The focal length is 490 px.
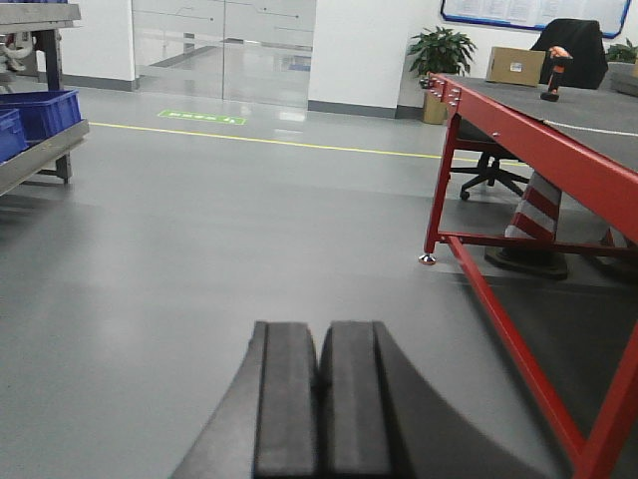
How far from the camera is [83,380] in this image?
133.8cm

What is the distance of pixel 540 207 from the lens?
7.078 feet

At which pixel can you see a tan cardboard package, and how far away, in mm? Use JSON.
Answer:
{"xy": [514, 67], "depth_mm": 2221}

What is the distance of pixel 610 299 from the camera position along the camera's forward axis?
203.6 centimetres

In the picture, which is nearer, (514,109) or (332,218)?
(514,109)

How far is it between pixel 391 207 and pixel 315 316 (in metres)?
1.229

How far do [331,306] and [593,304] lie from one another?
1.070 meters

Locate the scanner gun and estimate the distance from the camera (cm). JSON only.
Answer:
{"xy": [557, 71], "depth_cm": 184.7}

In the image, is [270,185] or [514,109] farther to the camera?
[270,185]

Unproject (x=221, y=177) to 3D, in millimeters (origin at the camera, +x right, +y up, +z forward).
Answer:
(-608, 282, 2997)

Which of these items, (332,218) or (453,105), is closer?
(453,105)

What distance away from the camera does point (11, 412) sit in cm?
121.2

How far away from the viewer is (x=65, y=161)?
2604 mm

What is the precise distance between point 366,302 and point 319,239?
21.92 inches

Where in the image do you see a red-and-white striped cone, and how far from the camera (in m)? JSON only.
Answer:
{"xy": [534, 226], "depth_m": 2.188}

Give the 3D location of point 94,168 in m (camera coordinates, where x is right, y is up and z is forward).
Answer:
(-1.336, 0.325, 2.904)

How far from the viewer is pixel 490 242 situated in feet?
7.153

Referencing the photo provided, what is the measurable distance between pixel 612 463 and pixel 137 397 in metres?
1.094

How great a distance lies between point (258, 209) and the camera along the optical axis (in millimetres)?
2577

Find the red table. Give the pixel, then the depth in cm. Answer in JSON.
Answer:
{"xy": [519, 136], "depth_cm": 138.6}

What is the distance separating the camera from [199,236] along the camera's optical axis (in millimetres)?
2215
